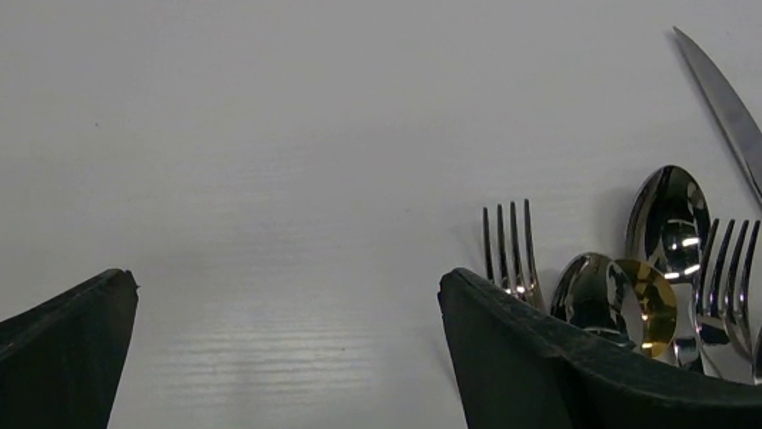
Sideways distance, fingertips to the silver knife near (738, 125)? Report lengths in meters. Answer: right: 0.224
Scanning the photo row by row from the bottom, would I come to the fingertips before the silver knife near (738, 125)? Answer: yes
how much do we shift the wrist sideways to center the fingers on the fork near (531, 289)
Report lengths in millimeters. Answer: right: 109
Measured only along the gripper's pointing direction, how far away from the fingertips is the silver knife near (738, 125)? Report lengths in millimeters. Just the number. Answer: 131
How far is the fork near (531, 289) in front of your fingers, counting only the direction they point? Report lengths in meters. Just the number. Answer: 0.055
